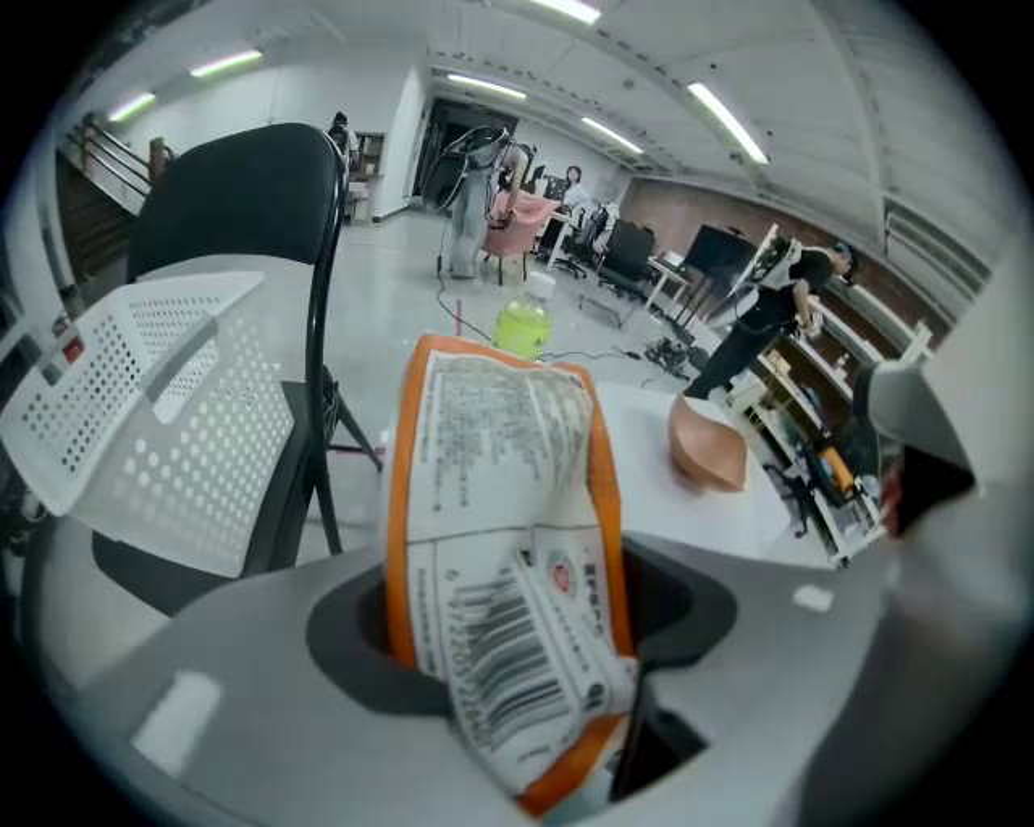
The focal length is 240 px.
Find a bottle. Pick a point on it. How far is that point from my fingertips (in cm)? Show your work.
Where the fingertips would meet: at (542, 525), depth ≈ 11.0 cm
Bottle: at (522, 328), depth ≈ 25.1 cm
Ahead = object depth − fingertip depth = 25.1 − 11.0 = 14.1 cm
Right of the fingertips ≈ -1.1 cm
Down from the fingertips ≈ -14.4 cm
Total distance = √(ahead² + right² + down²) = √(14.1² + (-1.1)² + (-14.4)²) = 20.2 cm
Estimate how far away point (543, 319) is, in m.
0.256
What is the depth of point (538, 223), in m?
1.919
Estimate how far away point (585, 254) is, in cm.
317.6
